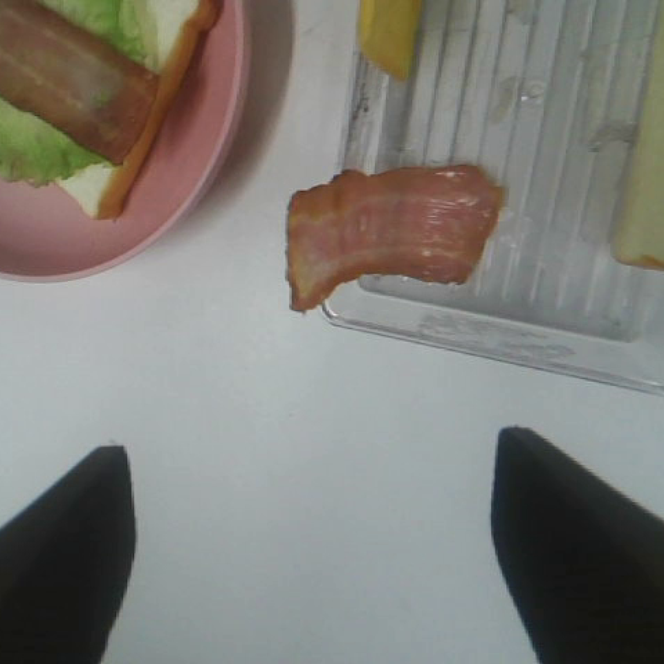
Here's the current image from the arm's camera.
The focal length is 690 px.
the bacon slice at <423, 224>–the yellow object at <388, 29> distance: 76 mm
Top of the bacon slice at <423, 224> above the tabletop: 91 mm
